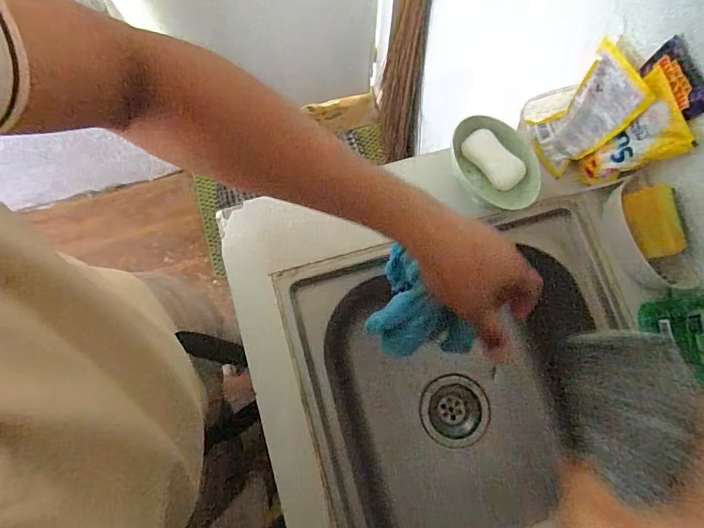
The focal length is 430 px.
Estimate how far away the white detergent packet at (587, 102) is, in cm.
51.9
